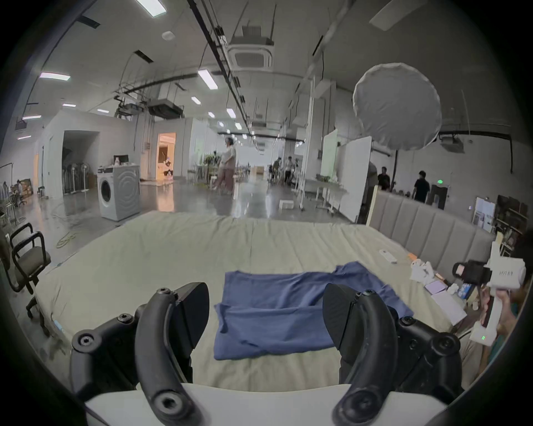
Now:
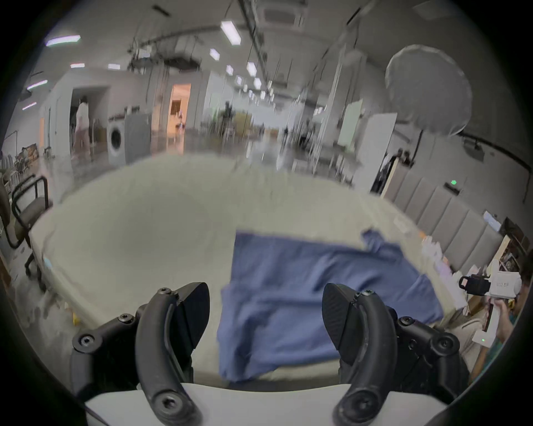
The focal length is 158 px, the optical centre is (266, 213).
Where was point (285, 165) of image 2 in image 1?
[273, 203]
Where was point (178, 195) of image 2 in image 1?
[163, 263]
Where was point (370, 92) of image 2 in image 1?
[344, 118]
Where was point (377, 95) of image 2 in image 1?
[351, 119]
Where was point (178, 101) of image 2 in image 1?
[165, 148]
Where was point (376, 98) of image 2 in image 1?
[351, 121]
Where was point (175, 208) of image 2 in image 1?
[161, 278]
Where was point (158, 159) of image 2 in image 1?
[145, 219]
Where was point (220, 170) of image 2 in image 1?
[202, 231]
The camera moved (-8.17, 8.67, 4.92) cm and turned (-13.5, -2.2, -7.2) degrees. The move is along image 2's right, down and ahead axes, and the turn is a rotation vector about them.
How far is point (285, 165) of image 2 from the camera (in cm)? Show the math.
Same point in image 1: (273, 203)
Lens distortion: small
Without the rotation = (273, 203) rotated by (13.5, 2.2, 7.2) degrees = (283, 166)
Shift in x = 283 − 285 = -2 px, too small to triangulate
Estimated depth ≈ 378.1 cm
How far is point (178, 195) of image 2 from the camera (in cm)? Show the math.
Same point in image 1: (163, 263)
Lens distortion: too large to triangulate
Estimated depth ≈ 52.0 cm
